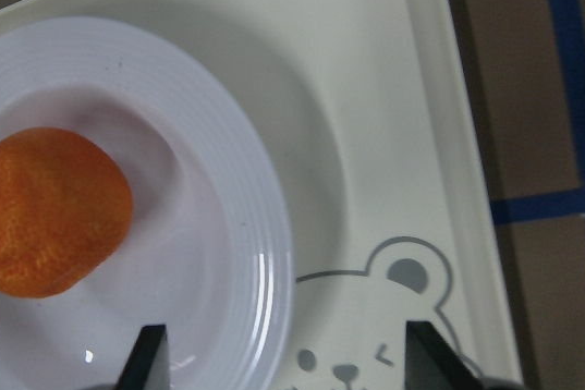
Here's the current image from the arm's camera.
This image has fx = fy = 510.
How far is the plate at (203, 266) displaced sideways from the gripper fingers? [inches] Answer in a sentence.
Seen from the wrist camera, the plate at (203, 266) is offset from the fingertips by 1.3 in left.

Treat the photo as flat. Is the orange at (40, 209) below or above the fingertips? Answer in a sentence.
The orange at (40, 209) appears above the fingertips in the photo.

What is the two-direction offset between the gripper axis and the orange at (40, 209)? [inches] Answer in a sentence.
To center the orange at (40, 209) on the tool axis, the gripper moves 3.8 in left and 1.3 in up.

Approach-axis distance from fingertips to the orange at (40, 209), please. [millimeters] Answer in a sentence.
In the pointing direction, the distance still to close between the jaws and the orange at (40, 209) is 52 mm.

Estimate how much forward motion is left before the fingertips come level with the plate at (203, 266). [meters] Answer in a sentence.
Ignoring sideways offset, the plate at (203, 266) is ahead of the fingertips along the gripper's pointing direction by 0.085 m.

